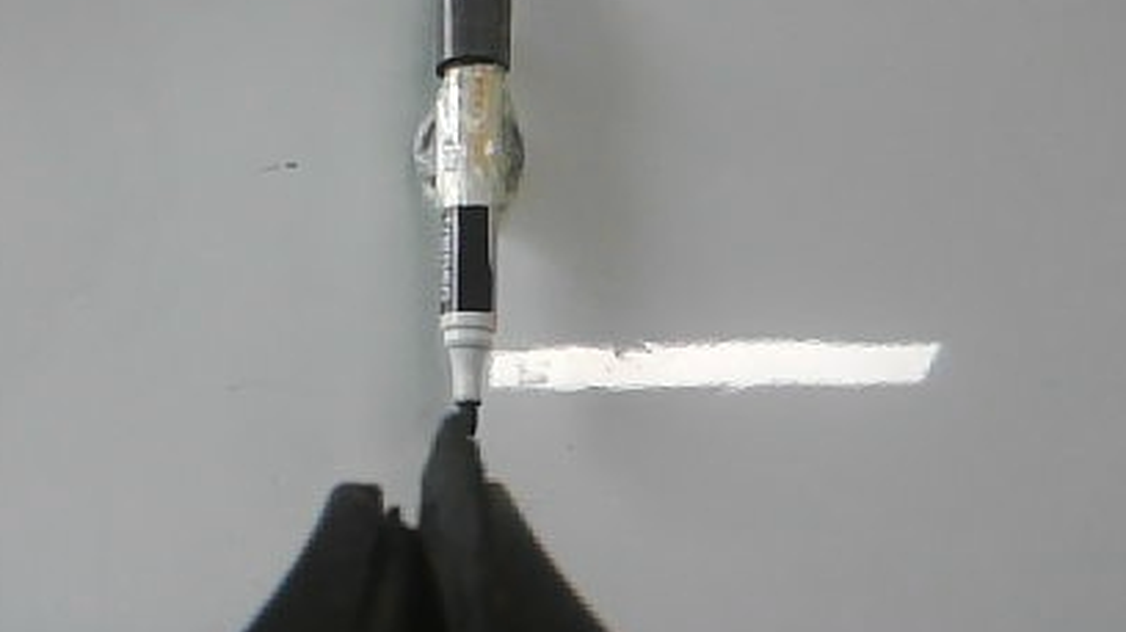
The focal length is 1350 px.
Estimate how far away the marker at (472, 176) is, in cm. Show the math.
Actual size ≈ 2.5 cm
Opposite edges: (423, 176), (517, 176)
Size in pixels = 517 - 423 = 94 px
Depth = focal length * actual size / size in pixels = 1350 * 2.5 / 94 = 35.9 cm
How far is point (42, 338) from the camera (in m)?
0.36
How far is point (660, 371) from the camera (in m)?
0.36
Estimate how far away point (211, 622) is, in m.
0.35
